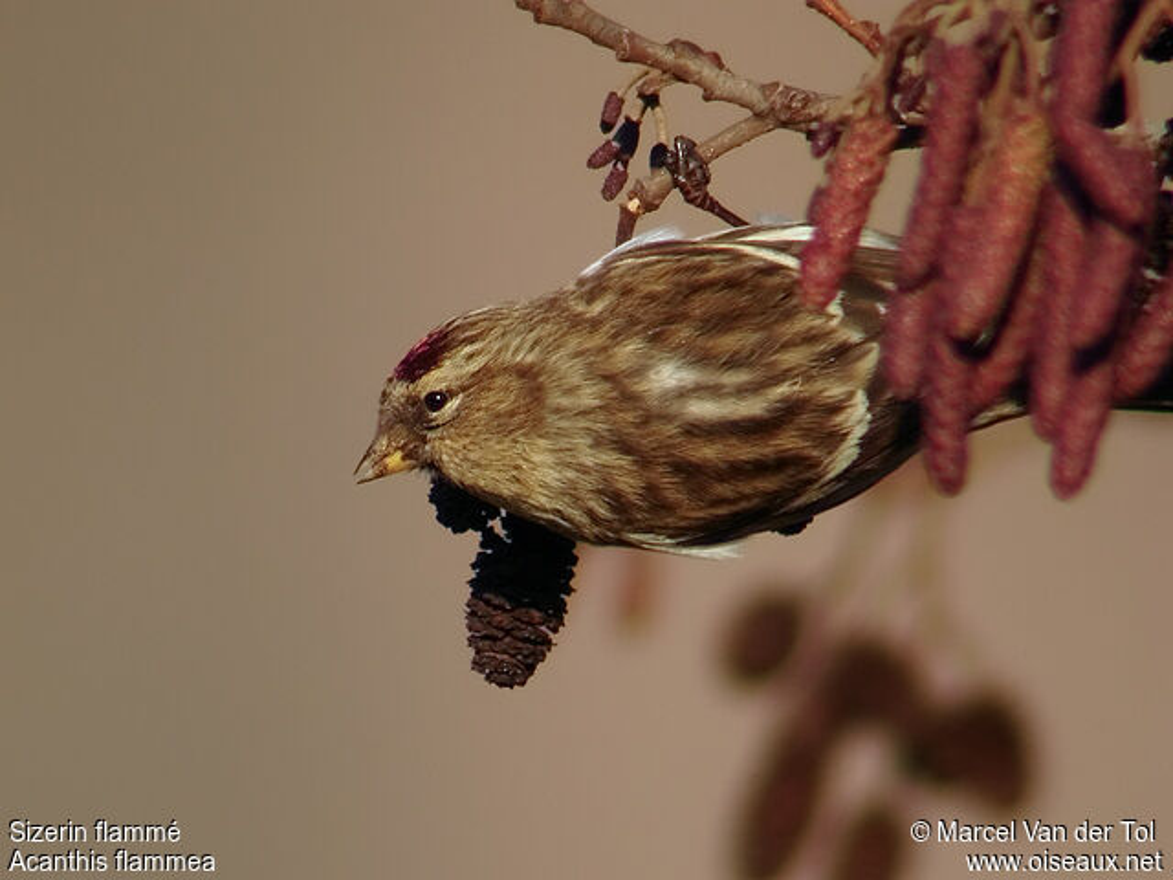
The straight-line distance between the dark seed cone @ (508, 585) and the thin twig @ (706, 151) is 5.1 centimetres.
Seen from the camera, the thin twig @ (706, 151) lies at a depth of 31.1 centimetres.
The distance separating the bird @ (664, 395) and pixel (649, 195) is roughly 2.8 centimetres.
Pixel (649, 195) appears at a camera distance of 31.8 centimetres.
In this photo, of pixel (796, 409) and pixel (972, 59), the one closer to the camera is pixel (972, 59).
